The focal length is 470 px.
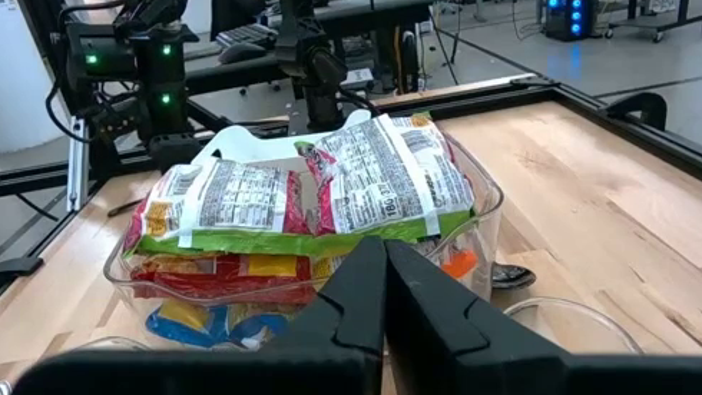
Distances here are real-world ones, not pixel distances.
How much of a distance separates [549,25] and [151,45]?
5050 millimetres

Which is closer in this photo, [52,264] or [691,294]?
[691,294]

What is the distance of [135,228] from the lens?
0.293 meters

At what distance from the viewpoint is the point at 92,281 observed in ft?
1.551

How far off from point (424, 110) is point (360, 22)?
1.719ft

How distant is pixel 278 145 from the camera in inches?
24.18

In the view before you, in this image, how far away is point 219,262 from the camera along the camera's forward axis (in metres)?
0.294

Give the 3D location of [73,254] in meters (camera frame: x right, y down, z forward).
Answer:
(-0.320, 0.065, 0.532)

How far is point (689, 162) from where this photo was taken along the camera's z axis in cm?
48.3

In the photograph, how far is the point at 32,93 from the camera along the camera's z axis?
3.554 metres

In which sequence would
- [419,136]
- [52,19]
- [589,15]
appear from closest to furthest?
1. [419,136]
2. [52,19]
3. [589,15]

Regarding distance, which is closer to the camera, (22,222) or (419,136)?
(419,136)

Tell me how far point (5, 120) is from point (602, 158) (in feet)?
14.247

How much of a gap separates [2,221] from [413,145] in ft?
11.114

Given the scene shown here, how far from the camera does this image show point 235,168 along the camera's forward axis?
1.099ft

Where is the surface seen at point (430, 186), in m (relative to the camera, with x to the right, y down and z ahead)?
(0.049, -0.007, 0.289)

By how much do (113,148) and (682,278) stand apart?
75.1cm

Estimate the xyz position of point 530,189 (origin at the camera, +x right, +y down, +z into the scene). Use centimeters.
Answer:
(19.5, -0.9, 50.7)

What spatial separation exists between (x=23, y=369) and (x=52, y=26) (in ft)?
1.611

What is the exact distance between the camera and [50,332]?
0.409 meters

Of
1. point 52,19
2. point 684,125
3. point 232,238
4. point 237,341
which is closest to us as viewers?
point 232,238

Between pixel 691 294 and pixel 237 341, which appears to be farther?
pixel 691 294

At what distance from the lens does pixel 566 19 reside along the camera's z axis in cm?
460.3
